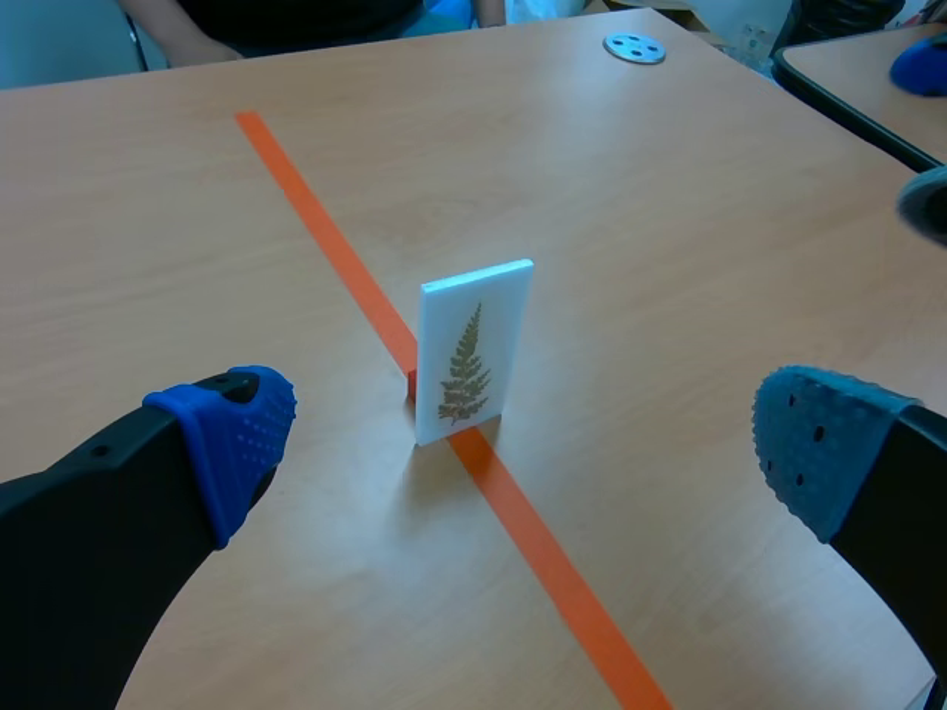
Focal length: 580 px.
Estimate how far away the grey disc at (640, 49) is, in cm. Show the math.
Physical size ≈ 6.9 cm
Edges: (604, 40), (664, 55)
Apparent size = √((664 − 604)² + (55 − 40)²) = 62 px
Distance = focal length × physical size / apparent size = 580 × 6.9 / 62 = 64.5 cm
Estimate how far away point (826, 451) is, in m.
0.09
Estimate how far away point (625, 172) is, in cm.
49.9
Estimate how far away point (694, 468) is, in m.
0.33
